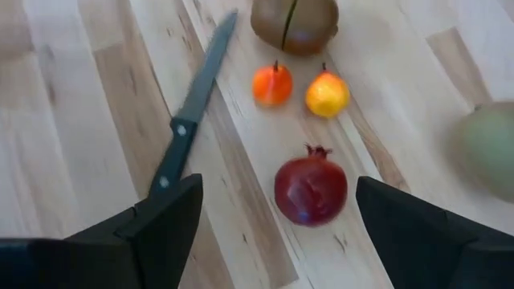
Which piece, left or right, would the red fruit at pixel (310, 190) land in if the picture were sliced top to bottom at a point between the knife at pixel (191, 115) and the red fruit at pixel (310, 190)?
Answer: right
Someone meant to say 'the left one' of the knife at pixel (191, 115) and the red fruit at pixel (310, 190), as the camera sees them, but said 'the right one' by mistake. Which did they intend, the knife at pixel (191, 115) or the red fruit at pixel (310, 190)?
Answer: the knife
